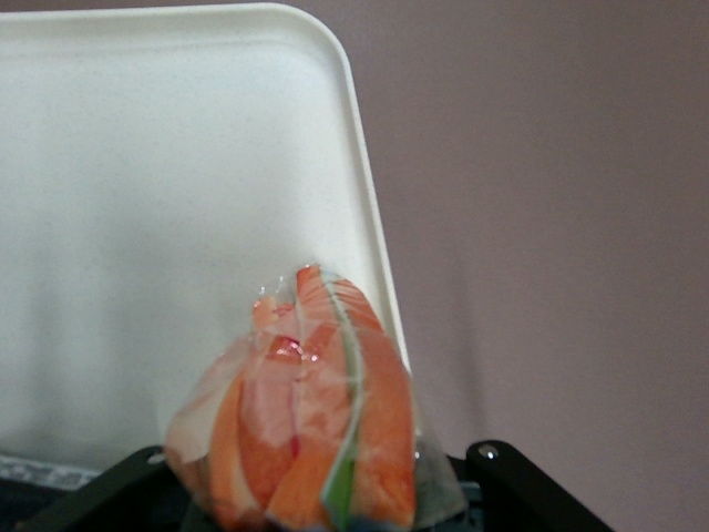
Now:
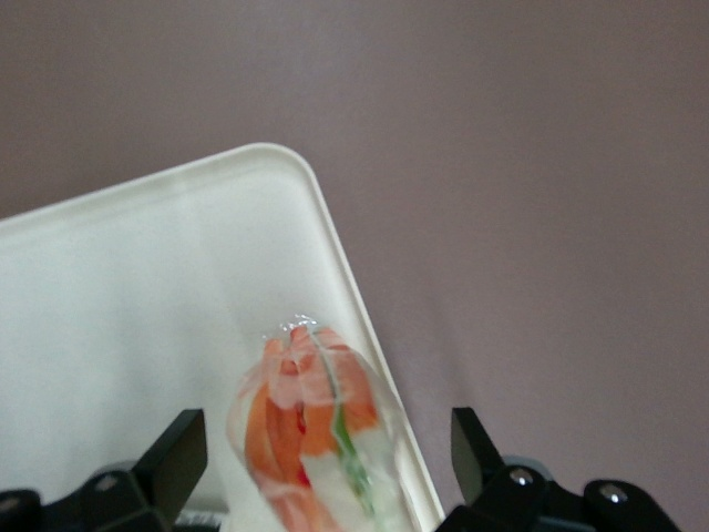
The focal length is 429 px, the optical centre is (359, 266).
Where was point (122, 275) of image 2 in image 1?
[60, 143]
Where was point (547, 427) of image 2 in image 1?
[571, 433]
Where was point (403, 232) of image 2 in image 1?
[446, 166]
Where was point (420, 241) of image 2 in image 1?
[464, 182]
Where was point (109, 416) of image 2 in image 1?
[12, 332]
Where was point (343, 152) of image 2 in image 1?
[389, 47]
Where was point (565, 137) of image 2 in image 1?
[653, 95]
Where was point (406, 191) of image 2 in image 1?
[457, 115]
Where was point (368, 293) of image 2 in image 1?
[390, 233]
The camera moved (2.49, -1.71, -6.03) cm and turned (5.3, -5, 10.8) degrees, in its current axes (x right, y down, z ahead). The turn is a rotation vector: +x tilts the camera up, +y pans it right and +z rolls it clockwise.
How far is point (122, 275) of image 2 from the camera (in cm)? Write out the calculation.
Match in image 1: (60, 143)
Lens distortion: small
With the camera's turn undone = (60, 143) rotated by (-5.3, 5, -10.8) degrees = (104, 241)
Parallax in y = 241 − 275 = -34 px
Pixels from centre = 241 − 266 = -25 px
Depth = (focal length × move down − pixels from centre × move ahead) / parallax = (429 × (-1.71) − (-25) × (-6.03)) / (-34) = (-733.59 − 150.75) / (-34) = -884.34 / (-34) = 26.0 cm
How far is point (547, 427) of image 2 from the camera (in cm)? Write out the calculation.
Match in image 1: (571, 433)
Lens distortion: small
With the camera's turn undone = (571, 433) rotated by (-5.3, 5, -10.8) degrees = (664, 440)
Parallax in x = 664 − 547 = 117 px
Pixels from centre = 664 − 359 = 305 px
Depth = (focal length × move right − pixels from centre × move ahead) / parallax = (429 × 2.49 − 305 × (-6.03)) / 117 = (1068.21 − (-1839.15)) / 117 = 2907.36 / 117 = 24.8 cm
